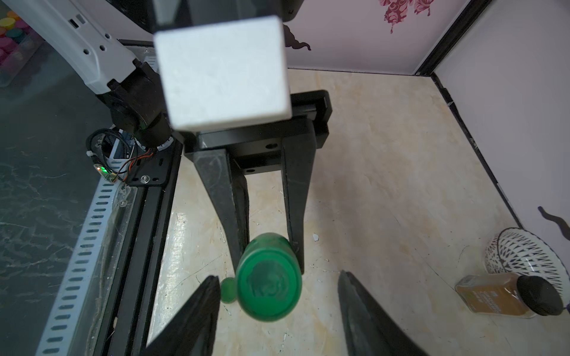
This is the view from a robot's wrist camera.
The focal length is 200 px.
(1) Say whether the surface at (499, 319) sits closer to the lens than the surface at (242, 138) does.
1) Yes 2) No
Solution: 2) No
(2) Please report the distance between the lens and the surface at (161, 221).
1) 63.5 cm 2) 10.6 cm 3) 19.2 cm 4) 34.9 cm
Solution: 4) 34.9 cm
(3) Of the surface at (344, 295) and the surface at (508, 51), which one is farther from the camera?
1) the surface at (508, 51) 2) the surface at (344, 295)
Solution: 1) the surface at (508, 51)
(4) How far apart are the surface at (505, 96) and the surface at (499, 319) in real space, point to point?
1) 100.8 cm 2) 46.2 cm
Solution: 2) 46.2 cm
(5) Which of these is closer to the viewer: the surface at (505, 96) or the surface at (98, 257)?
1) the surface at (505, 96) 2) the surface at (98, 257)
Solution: 2) the surface at (98, 257)
